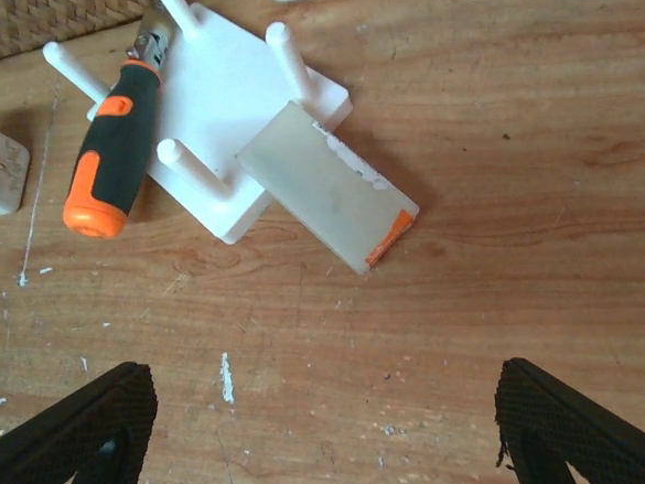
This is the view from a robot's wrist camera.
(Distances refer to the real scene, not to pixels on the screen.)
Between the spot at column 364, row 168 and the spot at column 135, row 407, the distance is 173 millimetres.
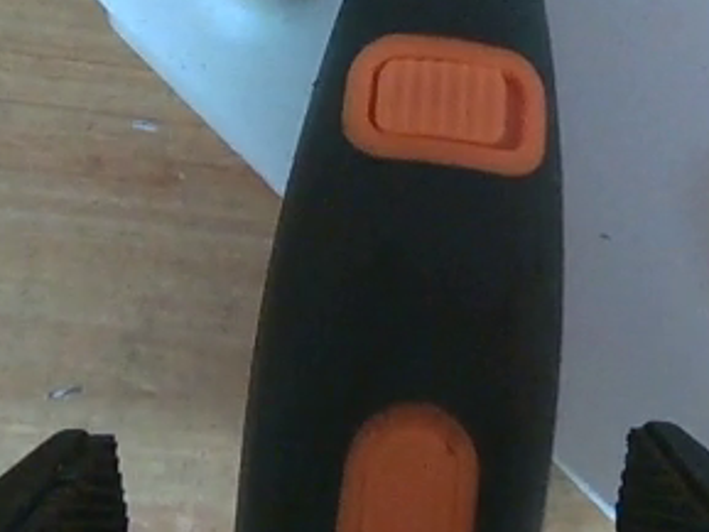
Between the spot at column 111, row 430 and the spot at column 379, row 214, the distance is 68 millimetres.
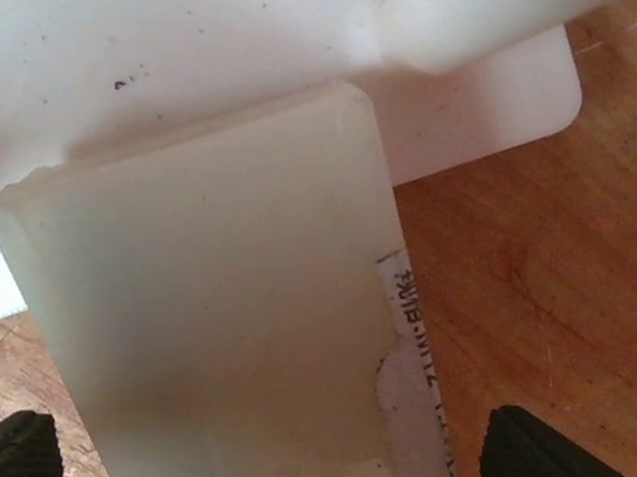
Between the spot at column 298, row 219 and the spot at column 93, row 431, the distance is 40 millimetres.
